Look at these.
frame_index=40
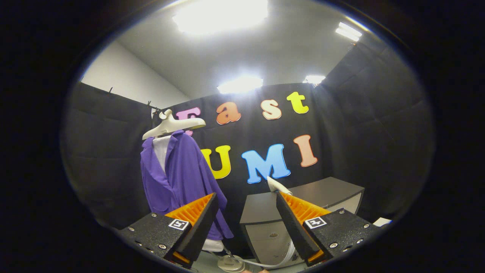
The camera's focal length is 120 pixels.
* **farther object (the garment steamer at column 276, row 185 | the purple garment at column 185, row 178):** the garment steamer
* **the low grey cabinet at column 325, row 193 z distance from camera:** 45.0 cm
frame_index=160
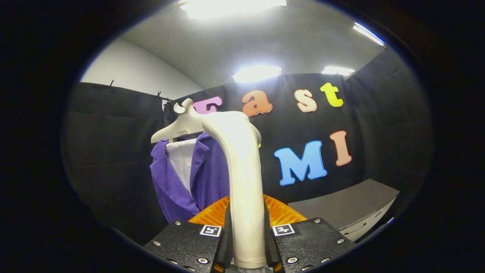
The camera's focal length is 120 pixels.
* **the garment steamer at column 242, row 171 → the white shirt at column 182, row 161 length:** 29.4 cm
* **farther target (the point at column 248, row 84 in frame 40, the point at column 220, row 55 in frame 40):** the point at column 248, row 84 in frame 40
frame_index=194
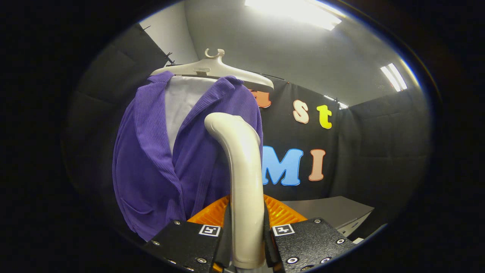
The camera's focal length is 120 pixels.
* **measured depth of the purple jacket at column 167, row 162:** 18.5 cm
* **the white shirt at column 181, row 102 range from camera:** 23.6 cm
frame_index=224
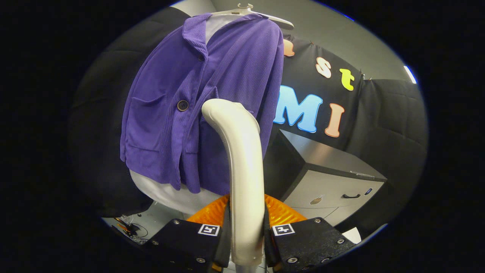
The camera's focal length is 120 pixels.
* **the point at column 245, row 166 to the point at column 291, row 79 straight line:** 84.5 cm
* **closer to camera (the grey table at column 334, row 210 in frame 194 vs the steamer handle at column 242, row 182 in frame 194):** the steamer handle
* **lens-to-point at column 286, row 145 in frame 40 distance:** 98.4 cm
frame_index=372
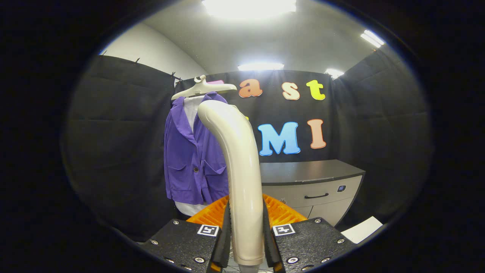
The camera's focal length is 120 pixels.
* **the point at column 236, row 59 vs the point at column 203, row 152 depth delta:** 168.2 cm
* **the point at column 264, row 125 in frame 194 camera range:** 84.0 cm
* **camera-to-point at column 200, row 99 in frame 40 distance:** 107.9 cm
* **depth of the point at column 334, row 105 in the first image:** 87.2 cm
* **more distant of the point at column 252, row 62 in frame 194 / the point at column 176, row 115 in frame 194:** the point at column 252, row 62 in frame 194
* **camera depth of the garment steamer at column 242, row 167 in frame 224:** 10.7 cm
